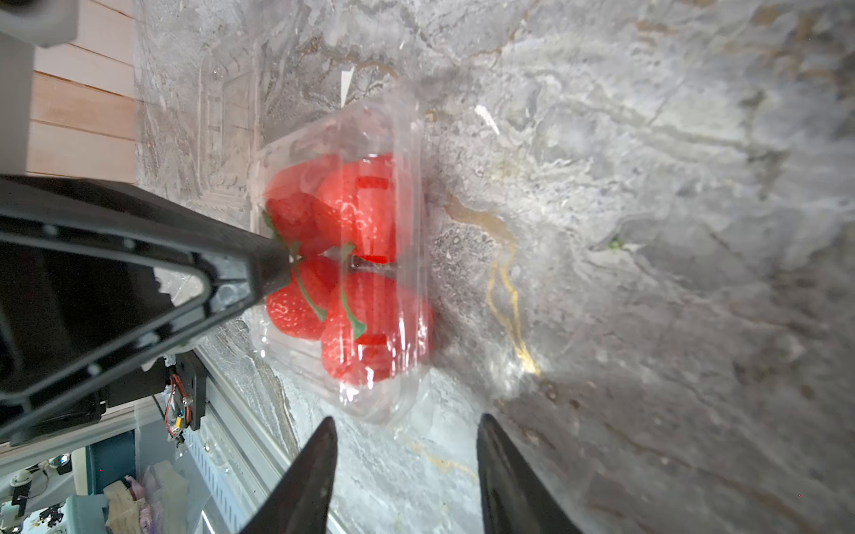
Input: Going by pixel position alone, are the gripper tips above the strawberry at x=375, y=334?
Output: Nope.
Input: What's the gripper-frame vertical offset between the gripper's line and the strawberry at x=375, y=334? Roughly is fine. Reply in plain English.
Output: In the gripper's frame, the strawberry at x=375, y=334 sits relative to its pointing line, up or down, at 2 cm up.
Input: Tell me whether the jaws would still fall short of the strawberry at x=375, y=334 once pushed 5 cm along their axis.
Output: Nope
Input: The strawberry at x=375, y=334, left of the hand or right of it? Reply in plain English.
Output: Relative to my fingers, the strawberry at x=375, y=334 is on my left.
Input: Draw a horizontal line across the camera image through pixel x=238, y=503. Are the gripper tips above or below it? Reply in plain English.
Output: The gripper tips appear above pixel x=238, y=503 in the camera image.
